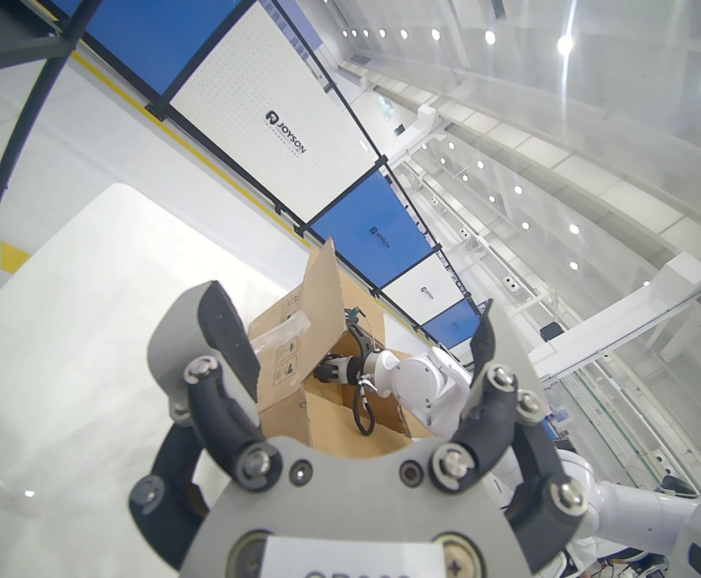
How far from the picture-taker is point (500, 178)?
9100mm

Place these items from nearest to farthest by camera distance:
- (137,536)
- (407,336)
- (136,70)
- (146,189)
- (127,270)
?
(137,536) < (127,270) < (146,189) < (136,70) < (407,336)

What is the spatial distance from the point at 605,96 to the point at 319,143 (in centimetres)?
819.8

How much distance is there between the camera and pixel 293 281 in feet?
6.82

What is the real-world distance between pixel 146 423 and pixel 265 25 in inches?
92.78

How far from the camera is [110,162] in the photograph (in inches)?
45.72

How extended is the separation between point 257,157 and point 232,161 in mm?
206

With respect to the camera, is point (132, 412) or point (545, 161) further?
point (545, 161)

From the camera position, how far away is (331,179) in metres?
2.49

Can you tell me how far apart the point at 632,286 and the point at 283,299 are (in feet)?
31.97

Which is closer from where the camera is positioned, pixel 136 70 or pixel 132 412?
pixel 132 412

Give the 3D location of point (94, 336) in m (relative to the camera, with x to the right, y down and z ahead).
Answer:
(-0.345, 0.063, 0.322)

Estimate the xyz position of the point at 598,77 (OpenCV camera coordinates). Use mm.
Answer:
(5915, -5209, 5674)

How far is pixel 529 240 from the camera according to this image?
351.03 inches

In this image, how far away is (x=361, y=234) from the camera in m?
3.02

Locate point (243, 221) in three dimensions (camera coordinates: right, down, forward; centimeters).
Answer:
(-86.3, -51.0, 194.9)

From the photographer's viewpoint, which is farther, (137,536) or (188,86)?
(188,86)

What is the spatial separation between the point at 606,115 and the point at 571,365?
20.988 feet

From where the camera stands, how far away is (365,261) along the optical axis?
331.1 centimetres

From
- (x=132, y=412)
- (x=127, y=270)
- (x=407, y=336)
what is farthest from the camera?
(x=407, y=336)

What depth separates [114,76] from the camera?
1.53 meters

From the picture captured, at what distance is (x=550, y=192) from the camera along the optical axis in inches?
314.31

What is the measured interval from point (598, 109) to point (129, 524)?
9.99 metres
